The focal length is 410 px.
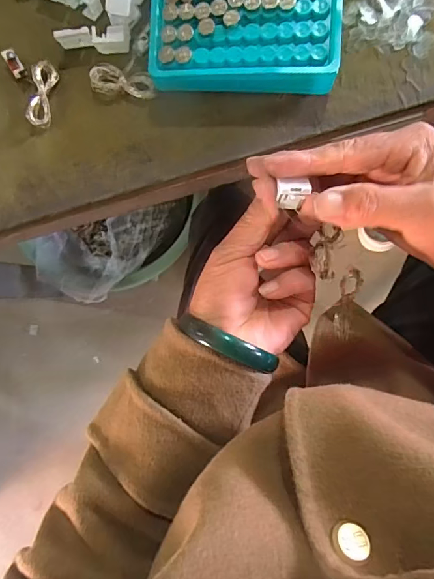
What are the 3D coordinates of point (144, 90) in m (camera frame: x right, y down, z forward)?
(-0.055, -0.151, 0.313)

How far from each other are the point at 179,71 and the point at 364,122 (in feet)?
0.448

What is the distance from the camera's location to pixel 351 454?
18.4 cm

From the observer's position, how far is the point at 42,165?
32.7 cm

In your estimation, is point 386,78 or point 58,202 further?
point 58,202

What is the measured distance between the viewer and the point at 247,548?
165 millimetres

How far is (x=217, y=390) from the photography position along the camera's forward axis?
249 mm

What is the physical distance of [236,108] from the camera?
304 millimetres

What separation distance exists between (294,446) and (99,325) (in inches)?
37.06

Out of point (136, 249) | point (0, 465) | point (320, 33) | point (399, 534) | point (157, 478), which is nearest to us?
point (399, 534)

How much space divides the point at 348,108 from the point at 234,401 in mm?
222

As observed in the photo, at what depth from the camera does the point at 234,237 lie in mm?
255

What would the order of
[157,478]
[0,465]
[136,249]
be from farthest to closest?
[0,465] → [136,249] → [157,478]

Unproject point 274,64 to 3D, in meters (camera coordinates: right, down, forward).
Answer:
(0.039, -0.153, 0.280)

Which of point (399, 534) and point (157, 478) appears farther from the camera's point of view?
point (157, 478)

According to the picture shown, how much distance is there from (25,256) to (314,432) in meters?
0.841

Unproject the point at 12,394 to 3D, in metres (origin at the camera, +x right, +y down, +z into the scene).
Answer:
(-0.541, 0.276, 1.086)

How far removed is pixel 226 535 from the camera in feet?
0.551

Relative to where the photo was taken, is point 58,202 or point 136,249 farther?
point 136,249

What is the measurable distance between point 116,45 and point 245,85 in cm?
10.8

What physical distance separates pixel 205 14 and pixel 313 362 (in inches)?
10.80

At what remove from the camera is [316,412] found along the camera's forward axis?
202 mm

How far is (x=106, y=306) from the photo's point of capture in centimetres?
107.5
